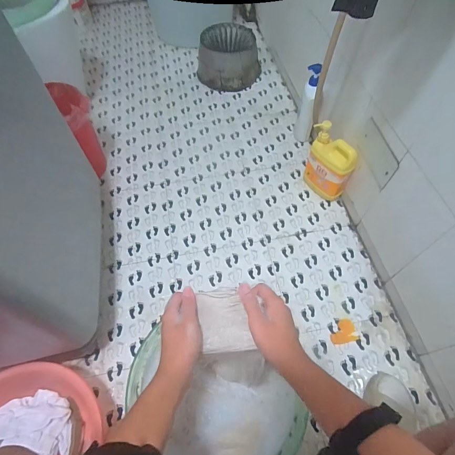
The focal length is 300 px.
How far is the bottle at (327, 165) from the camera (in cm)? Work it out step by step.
Endpoints: (330, 121), (315, 192)
Actual span ≈ 23.3 cm
Span in the image = √((330 - 315)² + (192 - 121)²) = 73 px
Depth = focal length × actual span / span in the image = 300 × 23.3 / 73 = 95.8 cm
